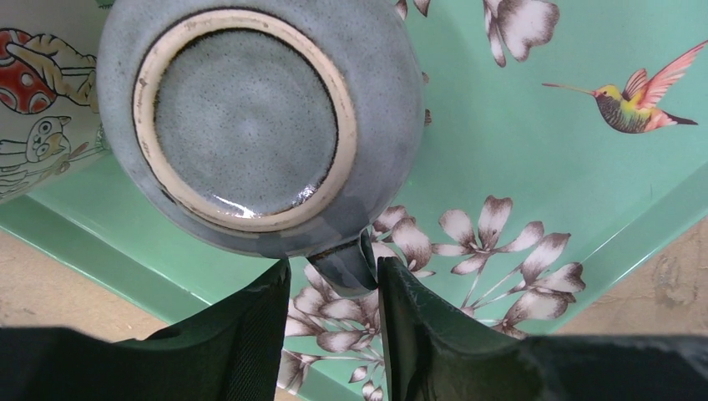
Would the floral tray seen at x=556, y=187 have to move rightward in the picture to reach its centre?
No.
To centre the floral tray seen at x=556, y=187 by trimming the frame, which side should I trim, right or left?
Left.
